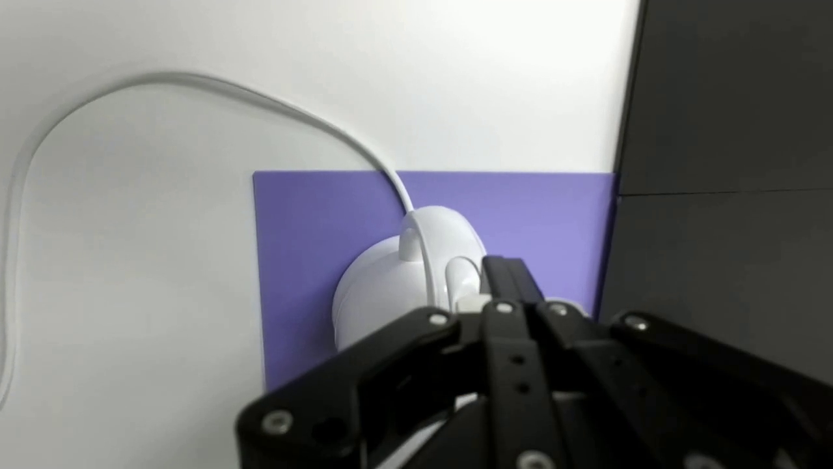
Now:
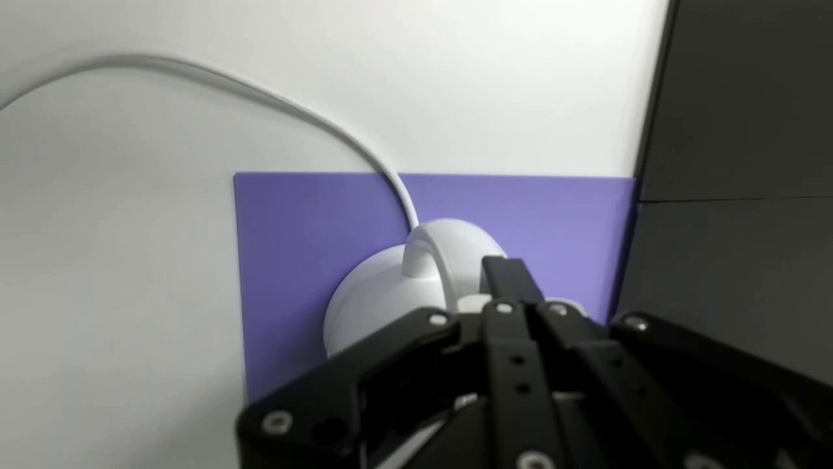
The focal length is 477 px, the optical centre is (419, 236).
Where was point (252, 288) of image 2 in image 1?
[268, 275]
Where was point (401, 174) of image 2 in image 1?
[399, 172]
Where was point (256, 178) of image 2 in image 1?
[273, 176]
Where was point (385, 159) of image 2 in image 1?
[384, 159]
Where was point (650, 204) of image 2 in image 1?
[628, 197]
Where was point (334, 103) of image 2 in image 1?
[339, 110]
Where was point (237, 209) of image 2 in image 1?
[255, 204]
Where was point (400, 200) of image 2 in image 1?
[398, 196]
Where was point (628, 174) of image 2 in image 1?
[608, 170]
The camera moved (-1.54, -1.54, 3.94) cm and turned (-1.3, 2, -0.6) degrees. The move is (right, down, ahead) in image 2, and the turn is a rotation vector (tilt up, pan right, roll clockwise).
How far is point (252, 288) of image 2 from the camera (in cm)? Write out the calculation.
Same point in image 1: (268, 275)
Lens distortion: small
Without the rotation = (268, 275) rotated by (1.3, -2, 0.6) degrees = (249, 263)
Disparity in y = 263 - 288 = -25 px
Pixels from centre = 263 - 236 = 27 px
Depth = (focal length · move down - pixels from centre · move ahead) / disparity = (477 · (-1.54) - 27 · 3.94) / (-25) = (-734.58 - 106.38) / (-25) = -840.96 / (-25) = 33.6 cm
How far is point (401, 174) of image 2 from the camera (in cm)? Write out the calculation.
Same point in image 1: (399, 172)
Lens distortion: small
Without the rotation = (399, 172) rotated by (1.3, -2, 0.6) degrees = (383, 161)
Disparity in x = 383 - 401 = -18 px
Pixels from centre = 383 - 419 = -36 px
Depth = (focal length · move right - pixels from centre · move ahead) / disparity = (477 · (-1.54) - (-36) · 3.94) / (-18) = (-734.58 - (-141.84)) / (-18) = -592.74 / (-18) = 32.9 cm
